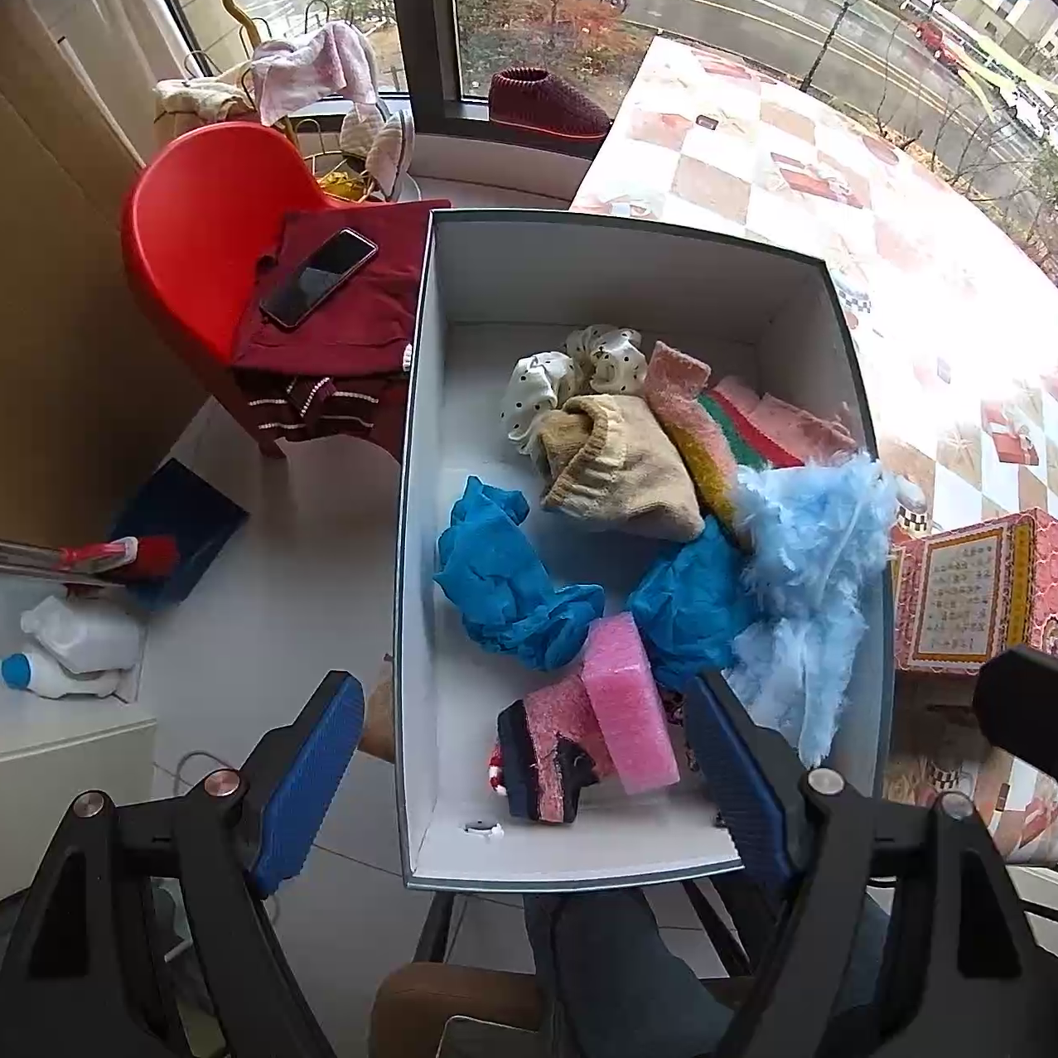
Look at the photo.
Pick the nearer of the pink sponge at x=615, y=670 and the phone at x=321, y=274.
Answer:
the pink sponge
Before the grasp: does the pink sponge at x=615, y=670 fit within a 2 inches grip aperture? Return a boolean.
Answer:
true
